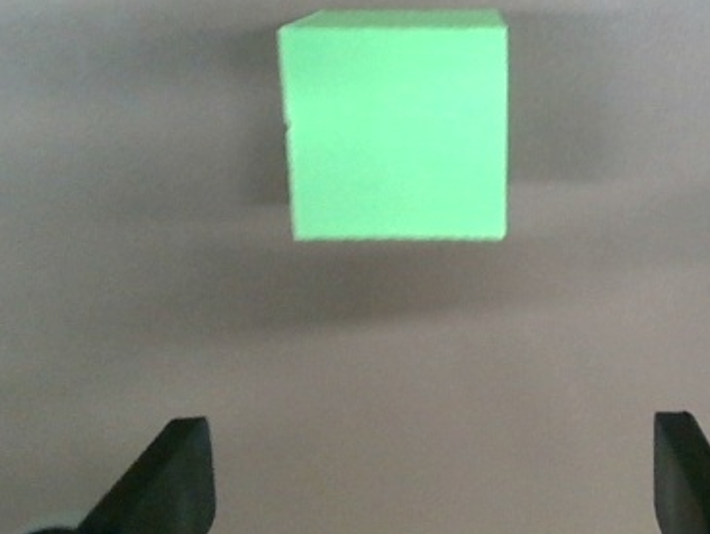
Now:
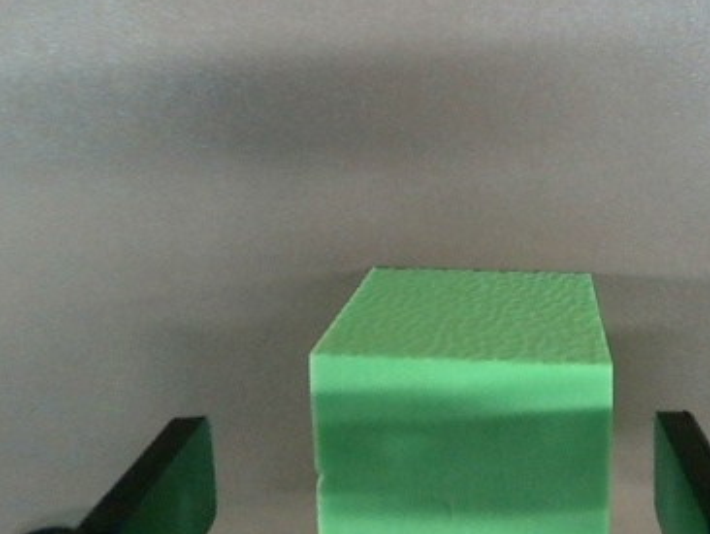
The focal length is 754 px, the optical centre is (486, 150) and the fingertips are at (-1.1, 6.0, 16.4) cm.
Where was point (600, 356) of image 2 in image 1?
[497, 23]
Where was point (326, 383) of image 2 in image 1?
[293, 47]
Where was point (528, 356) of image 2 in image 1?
[447, 24]
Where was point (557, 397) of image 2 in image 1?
[469, 51]
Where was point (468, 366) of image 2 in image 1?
[399, 33]
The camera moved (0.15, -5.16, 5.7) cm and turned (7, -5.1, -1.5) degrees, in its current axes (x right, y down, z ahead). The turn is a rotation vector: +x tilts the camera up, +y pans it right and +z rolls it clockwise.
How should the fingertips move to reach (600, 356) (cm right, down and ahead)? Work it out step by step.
In image 1: (497, 23)
Lens distortion: small
Corrected for the turn = (497, 23) rotated by (-7, 5.1, 1.5) degrees = (566, 117)
Shift in y = 117 - 356 = -239 px
Pixels from centre = 117 - 150 = -33 px
Depth = (focal length * move down - pixels from centre * move ahead) / shift = (754 * (-5.16) - (-33) * 5.7) / (-239) = (-3890.64 - (-188.1)) / (-239) = -3702.54 / (-239) = 15.5 cm
Right of the camera = (x - centre x) * depth / focal length = (600 - 486) * 15.5 / 754 = 2.3 cm
Down from the camera = (y - centre y) * depth / focal length = (356 - 150) * 15.5 / 754 = 4.2 cm
Offset = (right, down, depth) - fingertips = (2.3, 4.2, 15.5) - (-1.1, 6.0, 16.4) = (3.4, -1.8, -0.9) cm
Between the fingers? maybe
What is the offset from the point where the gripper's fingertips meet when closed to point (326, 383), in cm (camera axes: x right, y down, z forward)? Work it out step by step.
In image 1: (293, 47)
Lens distortion: small
Corrected for the turn = (293, 47) rotated by (-7, 5.1, 1.5) degrees = (366, 137)
Shift in y = 137 - 383 = -246 px
Pixels from centre = 137 - 150 = -13 px
Depth = (focal length * move down - pixels from centre * move ahead) / shift = (754 * (-5.16) - (-13) * 5.7) / (-246) = (-3890.64 - (-74.1)) / (-246) = -3816.54 / (-246) = 15.5 cm
Right of the camera = (x - centre x) * depth / focal length = (326 - 486) * 15.5 / 754 = -3.3 cm
Down from the camera = (y - centre y) * depth / focal length = (383 - 150) * 15.5 / 754 = 4.8 cm
Offset = (right, down, depth) - fingertips = (-3.3, 4.8, 15.5) - (-1.1, 6.0, 16.4) = (-2.2, -1.2, -0.9) cm
Between the fingers? maybe
